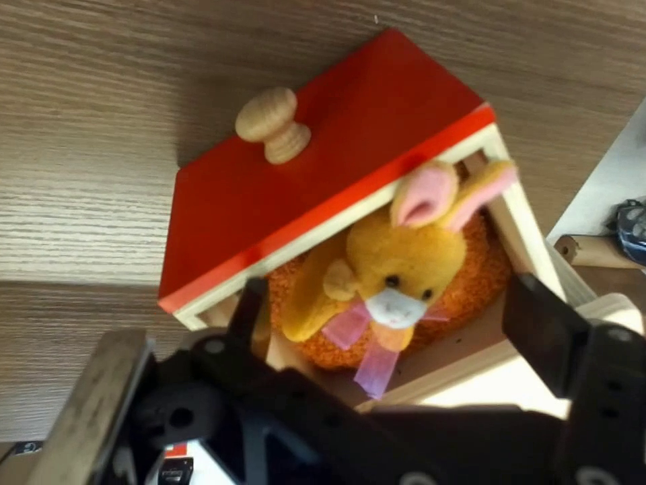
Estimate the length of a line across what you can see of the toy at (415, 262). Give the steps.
Actual span ≈ 3.5 cm
Endpoints: (354, 224), (448, 284)
Span in the image = √((448 − 354)² + (284 − 224)²) = 112 px
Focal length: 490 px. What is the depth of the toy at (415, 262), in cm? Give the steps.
Depth = focal length × actual span / span in the image = 490 × 3.5 / 112 = 15.3 cm
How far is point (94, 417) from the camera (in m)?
0.09
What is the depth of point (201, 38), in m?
0.20
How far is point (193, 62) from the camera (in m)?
0.21
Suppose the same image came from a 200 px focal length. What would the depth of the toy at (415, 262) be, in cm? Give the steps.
Depth = focal length × actual span / span in the image = 200 × 3.5 / 112 = 6.2 cm
